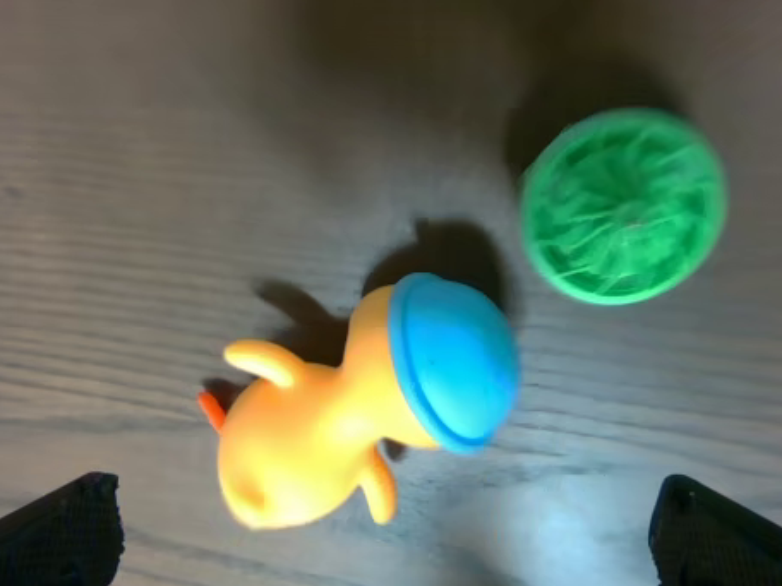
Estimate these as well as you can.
**Question:** Which side of the yellow-orange duck toy at (421, 389), left or right, should a spoon go if it must sit between the yellow-orange duck toy at (421, 389) and the green toy at (623, 192) in the picture?
**Answer:** Right.

**Question:** Does a push to the right in the image carry the green toy at (623, 192) toward or away from the yellow-orange duck toy at (421, 389)?
**Answer:** Away from.

**Question:** With pixel rows counted downward from the top edge, which has the larger row number, the yellow-orange duck toy at (421, 389) or the green toy at (623, 192)?
**Answer:** The yellow-orange duck toy.

